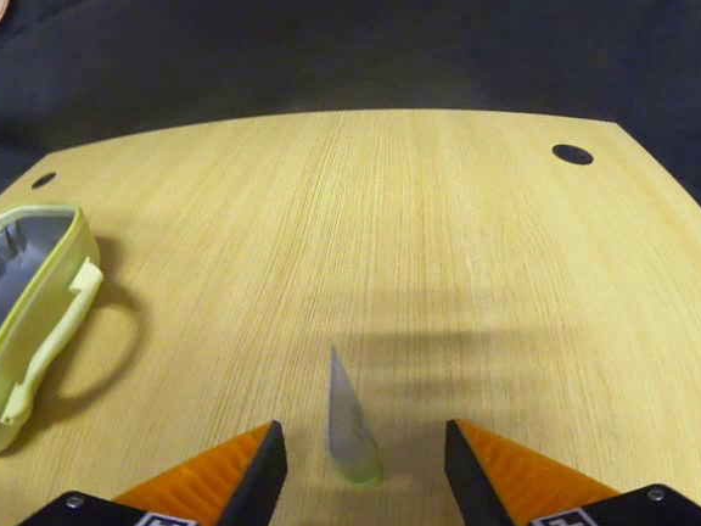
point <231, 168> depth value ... 45.6 cm
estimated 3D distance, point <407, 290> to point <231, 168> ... 29.7 cm
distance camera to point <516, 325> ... 24.9 cm
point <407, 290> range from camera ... 28.5 cm
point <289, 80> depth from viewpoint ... 50.1 cm
